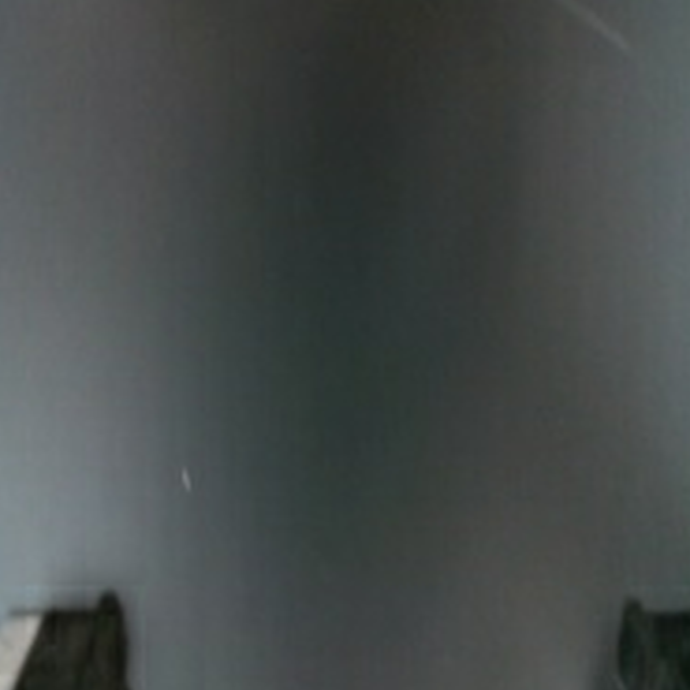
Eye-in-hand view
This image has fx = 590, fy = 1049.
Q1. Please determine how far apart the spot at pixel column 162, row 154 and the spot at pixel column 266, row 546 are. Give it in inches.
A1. roughly 2.6 in

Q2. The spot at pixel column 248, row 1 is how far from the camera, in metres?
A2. The spot at pixel column 248, row 1 sits about 0.146 m away.

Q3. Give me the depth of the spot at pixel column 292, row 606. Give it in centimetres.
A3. Depth: 16.5 cm.

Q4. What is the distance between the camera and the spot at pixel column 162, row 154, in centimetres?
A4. Depth: 15.0 cm.

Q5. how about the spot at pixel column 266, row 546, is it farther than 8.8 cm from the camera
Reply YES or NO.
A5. YES

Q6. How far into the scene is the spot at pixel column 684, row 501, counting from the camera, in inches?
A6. The spot at pixel column 684, row 501 sits about 6.5 in away.

